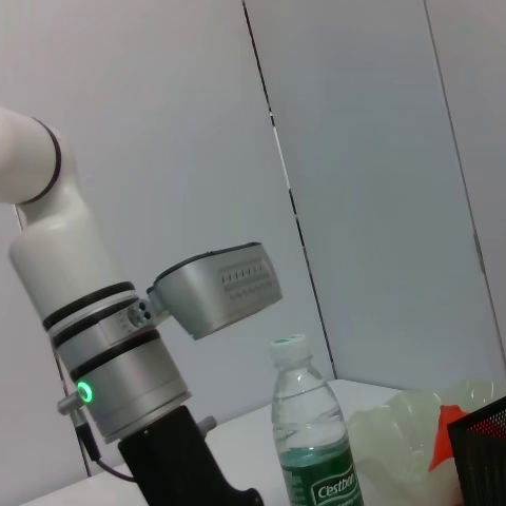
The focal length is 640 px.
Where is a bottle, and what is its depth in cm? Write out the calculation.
Location: (308, 422)
Edge pixels: (273, 432), (342, 417)
Size in the image = √((342 - 273)² + (432 - 417)²) = 71 px
Actual size ≈ 5.7 cm
Distance from the camera = focal length · actual size / size in the image = 640 · 5.7 / 71 = 51.4 cm
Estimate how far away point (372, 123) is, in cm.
83.6
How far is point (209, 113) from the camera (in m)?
1.00
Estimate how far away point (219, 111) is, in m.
1.01
